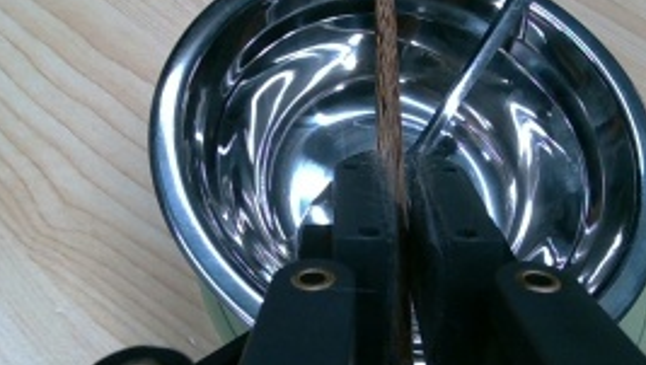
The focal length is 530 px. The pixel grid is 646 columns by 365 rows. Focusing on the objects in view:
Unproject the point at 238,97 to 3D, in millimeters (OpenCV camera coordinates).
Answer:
(-25, -25, 158)

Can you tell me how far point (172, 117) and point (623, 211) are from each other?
4.79 inches

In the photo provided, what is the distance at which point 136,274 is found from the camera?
0.17 metres

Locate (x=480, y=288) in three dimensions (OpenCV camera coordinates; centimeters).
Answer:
(2.3, 1.5, 7.5)

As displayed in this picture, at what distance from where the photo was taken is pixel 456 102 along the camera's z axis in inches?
6.63

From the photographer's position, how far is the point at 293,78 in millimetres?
173

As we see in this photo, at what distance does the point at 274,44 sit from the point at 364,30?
0.105 ft

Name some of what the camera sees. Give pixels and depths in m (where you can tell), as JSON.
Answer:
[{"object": "bowl", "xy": [204, 97], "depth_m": 0.146}, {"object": "metal handle", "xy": [518, 1], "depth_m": 0.164}, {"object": "wooden chopstick", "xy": [388, 47]}]

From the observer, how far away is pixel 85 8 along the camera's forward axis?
0.718ft

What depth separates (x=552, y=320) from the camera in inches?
2.44

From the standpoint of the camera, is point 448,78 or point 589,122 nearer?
point 589,122

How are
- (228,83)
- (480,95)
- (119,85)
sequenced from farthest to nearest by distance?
(119,85), (480,95), (228,83)

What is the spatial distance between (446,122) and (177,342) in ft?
0.35

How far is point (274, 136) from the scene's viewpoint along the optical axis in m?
0.17

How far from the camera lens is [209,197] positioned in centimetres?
13.3

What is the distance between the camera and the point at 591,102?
15.6 cm

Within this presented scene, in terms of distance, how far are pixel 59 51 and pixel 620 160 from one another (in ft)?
0.66
